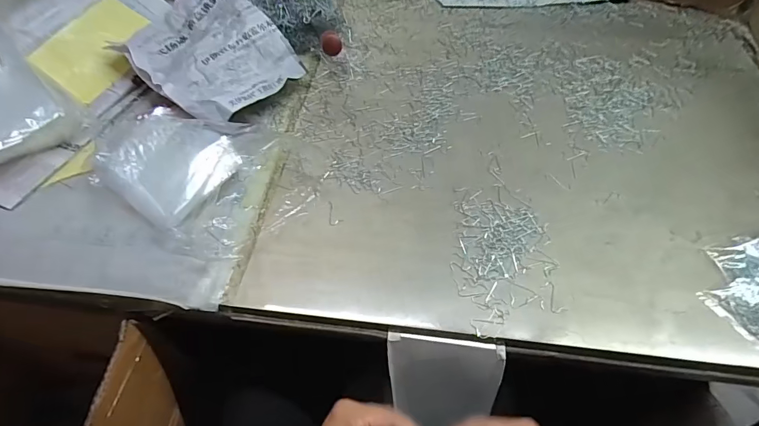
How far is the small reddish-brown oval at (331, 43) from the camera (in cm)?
53.7
